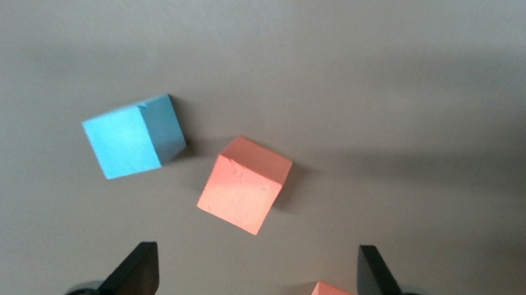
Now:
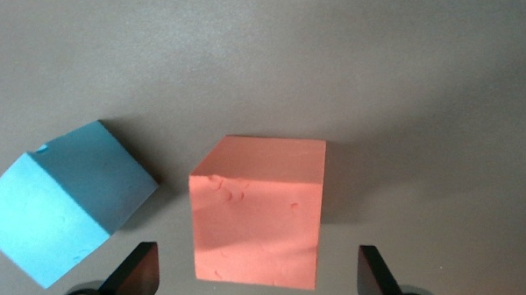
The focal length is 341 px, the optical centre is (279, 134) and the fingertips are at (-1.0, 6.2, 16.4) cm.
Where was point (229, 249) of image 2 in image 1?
[222, 198]
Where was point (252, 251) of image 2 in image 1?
[233, 204]
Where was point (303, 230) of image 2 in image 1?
[263, 204]
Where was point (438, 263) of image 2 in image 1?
[325, 253]
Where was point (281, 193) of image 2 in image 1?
[260, 181]
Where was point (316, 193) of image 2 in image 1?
[277, 188]
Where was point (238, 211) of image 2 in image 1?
[235, 181]
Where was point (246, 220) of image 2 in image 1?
[237, 187]
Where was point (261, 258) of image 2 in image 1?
[236, 209]
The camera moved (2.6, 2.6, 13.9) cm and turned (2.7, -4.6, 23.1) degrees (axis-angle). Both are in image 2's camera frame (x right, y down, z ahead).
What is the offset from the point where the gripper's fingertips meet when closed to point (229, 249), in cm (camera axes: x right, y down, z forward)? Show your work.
In image 1: (222, 198)
Lens distortion: small
With the camera's turn undone = (222, 198) rotated by (-2.7, 4.6, -23.1) degrees = (282, 226)
Disparity in x = 282 - 229 = 53 px
Pixels from centre = 282 - 279 = 3 px
Depth = (focal length * move right - pixels from centre * move ahead) / disparity = (341 * 2.6 - 3 * 13.9) / 53 = (886.6 - 41.7) / 53 = 844.9 / 53 = 15.9 cm
Right of the camera = (x - centre x) * depth / focal length = (229 - 279) * 15.9 / 341 = -2.3 cm
Down from the camera = (y - centre y) * depth / focal length = (249 - 134) * 15.9 / 341 = 5.4 cm
From the fingertips = (right, down, depth) - fingertips = (-2.3, 5.4, 15.9) - (-1.0, 6.2, 16.4) = (-1.3, -0.8, -0.5) cm
Between the fingers? yes
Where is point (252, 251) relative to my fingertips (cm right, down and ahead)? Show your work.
In image 1: (233, 204)
Lens distortion: small
With the camera's turn undone = (233, 204) rotated by (-2.7, 4.6, -23.1) degrees = (294, 227)
Disparity in x = 294 - 252 = 42 px
Pixels from centre = 294 - 279 = 15 px
Depth = (focal length * move right - pixels from centre * move ahead) / disparity = (341 * 2.6 - 15 * 13.9) / 42 = (886.6 - 208.5) / 42 = 678.1 / 42 = 16.1 cm
Right of the camera = (x - centre x) * depth / focal length = (252 - 279) * 16.1 / 341 = -1.3 cm
Down from the camera = (y - centre y) * depth / focal length = (251 - 134) * 16.1 / 341 = 5.5 cm
From the fingertips = (right, down, depth) - fingertips = (-1.3, 5.5, 16.1) - (-1.0, 6.2, 16.4) = (-0.3, -0.7, -0.3) cm
Between the fingers? yes
